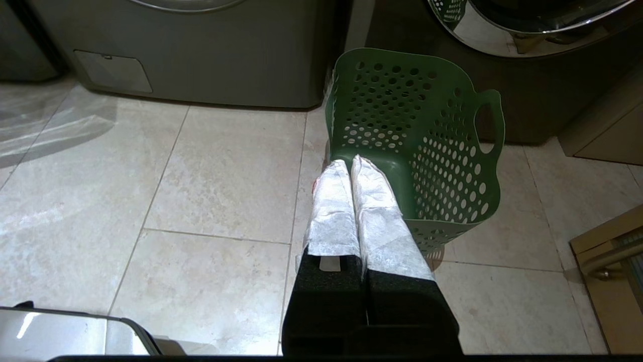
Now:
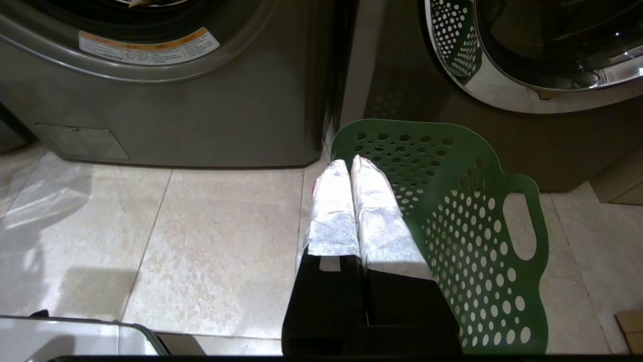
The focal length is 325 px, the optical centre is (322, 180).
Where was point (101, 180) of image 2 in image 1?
[125, 111]
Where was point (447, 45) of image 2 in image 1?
out of view
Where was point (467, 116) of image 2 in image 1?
[450, 57]
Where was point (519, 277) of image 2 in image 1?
[483, 171]
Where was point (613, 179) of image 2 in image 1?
[577, 134]
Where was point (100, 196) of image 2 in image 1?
[125, 123]
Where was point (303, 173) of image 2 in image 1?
[306, 116]
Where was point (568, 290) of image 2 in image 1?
[532, 222]
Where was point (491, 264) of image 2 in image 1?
[463, 171]
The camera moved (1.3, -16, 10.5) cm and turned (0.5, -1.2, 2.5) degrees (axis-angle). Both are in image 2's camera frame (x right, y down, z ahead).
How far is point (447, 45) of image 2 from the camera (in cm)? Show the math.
Match in image 1: out of view, so can't triangulate
Depth by eye ≈ 49.1 cm
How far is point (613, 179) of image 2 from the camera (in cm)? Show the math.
Match in image 1: (577, 134)
Lens distortion: too large to triangulate
Depth by eye ≈ 83.6 cm
